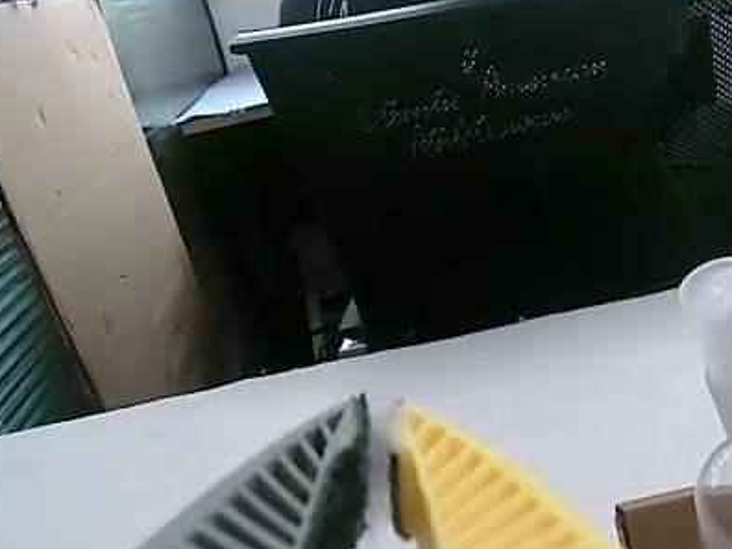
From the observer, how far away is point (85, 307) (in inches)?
44.85

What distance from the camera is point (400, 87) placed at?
0.551 m

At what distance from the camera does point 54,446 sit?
0.517 m

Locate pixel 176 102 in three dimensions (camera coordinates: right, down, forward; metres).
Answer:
(-0.375, -0.342, 1.684)

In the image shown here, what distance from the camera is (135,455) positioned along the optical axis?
18.92 inches

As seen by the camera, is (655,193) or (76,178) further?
(76,178)

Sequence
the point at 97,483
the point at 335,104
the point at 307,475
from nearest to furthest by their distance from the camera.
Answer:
the point at 307,475, the point at 97,483, the point at 335,104

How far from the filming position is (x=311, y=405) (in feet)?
1.557

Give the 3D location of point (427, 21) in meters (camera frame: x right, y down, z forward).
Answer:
(0.037, -0.153, 0.499)

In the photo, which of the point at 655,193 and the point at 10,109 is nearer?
the point at 655,193

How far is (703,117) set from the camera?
1.861 ft

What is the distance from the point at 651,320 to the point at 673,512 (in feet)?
0.714

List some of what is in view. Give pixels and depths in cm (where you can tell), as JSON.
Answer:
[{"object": "brown board", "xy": [63, 191], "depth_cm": 111.6}, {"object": "black mesh chair", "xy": [579, 117]}]

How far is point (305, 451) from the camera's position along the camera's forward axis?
114 mm

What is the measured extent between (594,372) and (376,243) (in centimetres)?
28.1

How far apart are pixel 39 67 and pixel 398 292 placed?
0.678 m

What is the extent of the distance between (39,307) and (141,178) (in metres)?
0.336

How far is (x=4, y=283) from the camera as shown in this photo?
3.654ft
